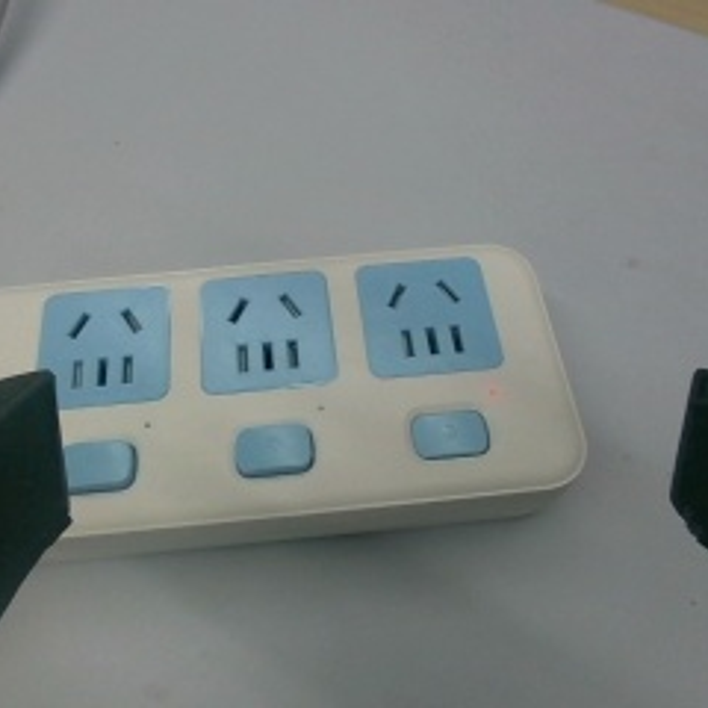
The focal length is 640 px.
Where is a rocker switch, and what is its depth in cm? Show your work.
Pixel: (278, 449)
Edge pixels: (233, 454), (313, 447)
Span in the image = √((313 - 233)² + (454 - 447)²) = 80 px
Real span ≈ 1.9 cm
Distance = focal length × real span / span in the image = 640 × 1.9 / 80 = 15.2 cm
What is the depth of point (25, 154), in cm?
23.9
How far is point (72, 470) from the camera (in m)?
0.148
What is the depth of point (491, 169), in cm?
22.9
